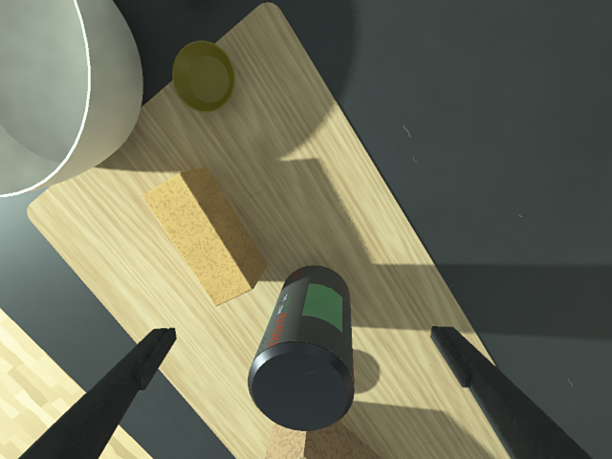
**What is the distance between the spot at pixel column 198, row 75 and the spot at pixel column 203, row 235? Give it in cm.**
About 13.2 cm

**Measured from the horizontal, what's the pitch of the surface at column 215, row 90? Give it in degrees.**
About 0 deg

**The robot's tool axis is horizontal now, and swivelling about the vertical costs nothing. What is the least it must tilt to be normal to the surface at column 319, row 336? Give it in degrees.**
About 0 deg

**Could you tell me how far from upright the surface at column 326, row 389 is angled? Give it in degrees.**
About 90 deg

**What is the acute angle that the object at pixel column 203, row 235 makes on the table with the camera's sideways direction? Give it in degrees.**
About 61 deg

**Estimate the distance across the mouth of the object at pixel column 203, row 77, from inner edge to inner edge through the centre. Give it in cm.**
About 5.0 cm

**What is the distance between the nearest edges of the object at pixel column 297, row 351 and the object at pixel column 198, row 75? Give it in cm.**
About 15.3 cm

